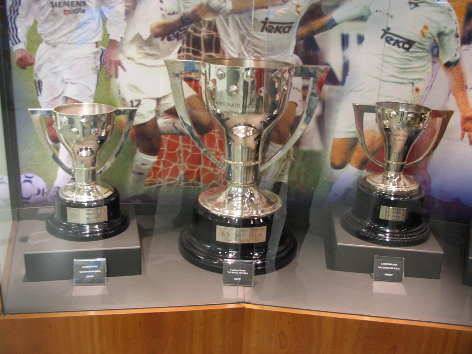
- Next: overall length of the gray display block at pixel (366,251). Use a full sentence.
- Along its longest axis, the gray display block at pixel (366,251) measures 1.4 feet.
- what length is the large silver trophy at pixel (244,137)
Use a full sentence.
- The physical length of the large silver trophy at pixel (244,137) comes to roughly 2.5 feet.
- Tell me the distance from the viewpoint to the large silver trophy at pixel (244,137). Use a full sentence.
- The estimated depth of the large silver trophy at pixel (244,137) from the camera is 8.3 feet.
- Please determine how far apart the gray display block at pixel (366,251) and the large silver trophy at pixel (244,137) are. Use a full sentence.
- The gray display block at pixel (366,251) and the large silver trophy at pixel (244,137) sit about 1.9 feet from each other.
